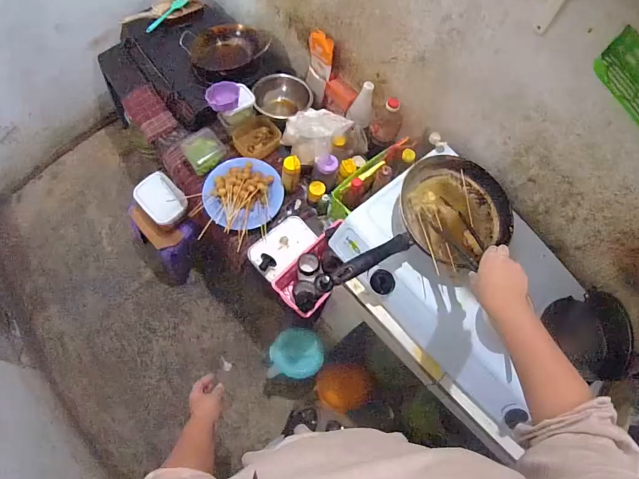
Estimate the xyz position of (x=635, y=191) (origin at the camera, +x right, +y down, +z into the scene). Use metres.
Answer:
(0.645, -0.096, 0.568)

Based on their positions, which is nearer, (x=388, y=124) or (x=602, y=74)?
(x=602, y=74)

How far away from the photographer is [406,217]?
0.743 metres

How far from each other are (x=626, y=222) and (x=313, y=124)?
845 mm

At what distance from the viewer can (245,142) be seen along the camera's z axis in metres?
1.112

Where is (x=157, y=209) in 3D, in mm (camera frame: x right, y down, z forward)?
(-548, -96, 1186)

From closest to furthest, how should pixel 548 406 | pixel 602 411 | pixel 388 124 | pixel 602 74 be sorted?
pixel 602 411, pixel 548 406, pixel 602 74, pixel 388 124

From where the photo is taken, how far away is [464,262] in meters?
0.725

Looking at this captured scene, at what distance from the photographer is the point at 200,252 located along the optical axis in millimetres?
1487

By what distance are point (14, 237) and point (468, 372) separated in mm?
1978

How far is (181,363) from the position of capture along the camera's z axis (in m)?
1.315

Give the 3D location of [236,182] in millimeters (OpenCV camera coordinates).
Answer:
(-235, -159, 1040)

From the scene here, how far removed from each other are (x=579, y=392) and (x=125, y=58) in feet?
5.751

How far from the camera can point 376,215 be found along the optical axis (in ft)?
2.550

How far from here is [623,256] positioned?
2.204 ft

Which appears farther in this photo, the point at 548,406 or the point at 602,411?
the point at 548,406

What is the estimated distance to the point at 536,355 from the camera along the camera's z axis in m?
0.398

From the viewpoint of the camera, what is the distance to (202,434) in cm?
51.6

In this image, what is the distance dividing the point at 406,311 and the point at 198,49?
3.640 feet

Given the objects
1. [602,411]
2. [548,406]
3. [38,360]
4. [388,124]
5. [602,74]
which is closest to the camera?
[602,411]

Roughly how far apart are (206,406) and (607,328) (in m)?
0.839

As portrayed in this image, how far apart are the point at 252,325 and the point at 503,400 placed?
984 mm

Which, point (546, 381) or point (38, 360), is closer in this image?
point (546, 381)
